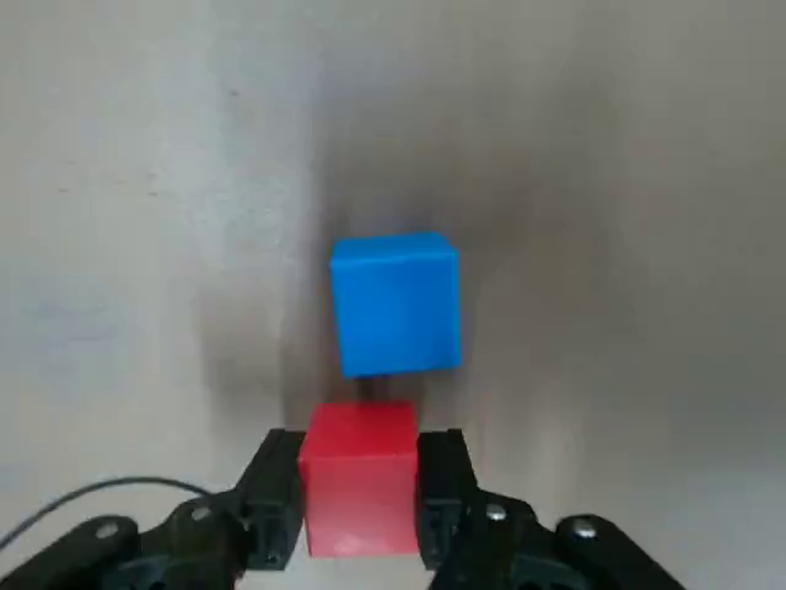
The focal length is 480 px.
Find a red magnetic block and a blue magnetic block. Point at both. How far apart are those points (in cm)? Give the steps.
Red magnetic block: at (359, 478), depth ≈ 12.6 cm
Blue magnetic block: at (396, 305), depth ≈ 13.4 cm
Gap across the image ≈ 4.7 cm
Depth gap = 13.4 - 12.6 = 0.8 cm
Total distance = √(gap across the image² + depth gap²) = √(4.7² + 0.8²) = 4.8 cm
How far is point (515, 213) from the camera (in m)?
0.160
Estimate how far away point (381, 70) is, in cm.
14.5
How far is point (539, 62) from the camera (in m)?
0.147
